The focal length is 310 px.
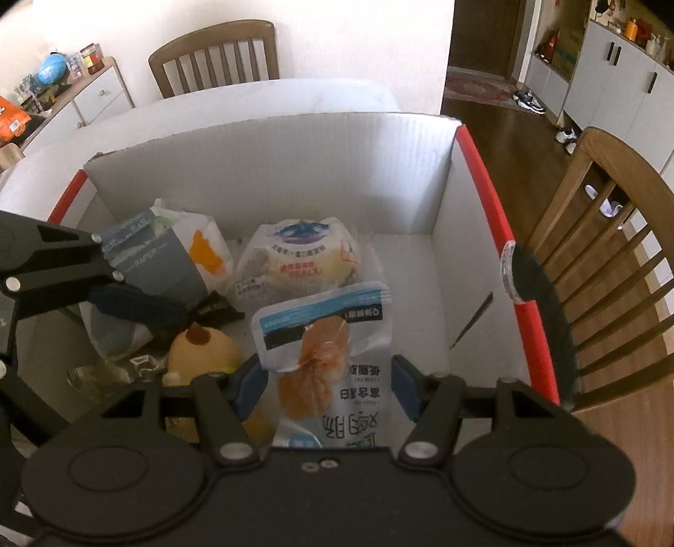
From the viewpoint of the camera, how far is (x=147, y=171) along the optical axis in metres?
0.175

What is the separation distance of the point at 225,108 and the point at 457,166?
1.192 ft

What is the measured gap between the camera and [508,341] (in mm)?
112

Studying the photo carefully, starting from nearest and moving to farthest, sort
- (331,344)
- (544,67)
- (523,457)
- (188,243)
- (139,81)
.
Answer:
(523,457) → (331,344) → (188,243) → (139,81) → (544,67)

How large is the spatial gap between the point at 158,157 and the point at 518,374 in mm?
230

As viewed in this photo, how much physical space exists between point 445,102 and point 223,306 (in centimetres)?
203.0

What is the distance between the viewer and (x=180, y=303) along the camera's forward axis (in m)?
0.161

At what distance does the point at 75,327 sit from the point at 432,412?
0.737ft

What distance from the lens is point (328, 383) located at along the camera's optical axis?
0.123 meters

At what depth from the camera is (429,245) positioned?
23.3 centimetres

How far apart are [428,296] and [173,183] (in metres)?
0.195

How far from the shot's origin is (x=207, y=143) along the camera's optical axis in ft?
0.544

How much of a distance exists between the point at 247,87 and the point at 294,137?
1.130ft

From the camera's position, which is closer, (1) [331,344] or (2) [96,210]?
(1) [331,344]

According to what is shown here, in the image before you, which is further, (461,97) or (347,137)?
(461,97)

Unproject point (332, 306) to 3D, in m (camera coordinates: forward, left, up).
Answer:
(0.128, 0.002, -0.005)

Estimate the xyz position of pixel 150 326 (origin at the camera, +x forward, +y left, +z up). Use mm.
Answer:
(150, 101, -17)

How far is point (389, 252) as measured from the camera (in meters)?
0.233

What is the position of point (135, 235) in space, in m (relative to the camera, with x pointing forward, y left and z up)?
(0.149, 0.113, 0.034)

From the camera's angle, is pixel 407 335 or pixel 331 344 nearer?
pixel 331 344

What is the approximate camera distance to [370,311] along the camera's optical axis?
0.129 metres

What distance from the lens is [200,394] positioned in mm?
79

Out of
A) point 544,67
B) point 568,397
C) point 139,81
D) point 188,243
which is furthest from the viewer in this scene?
point 544,67
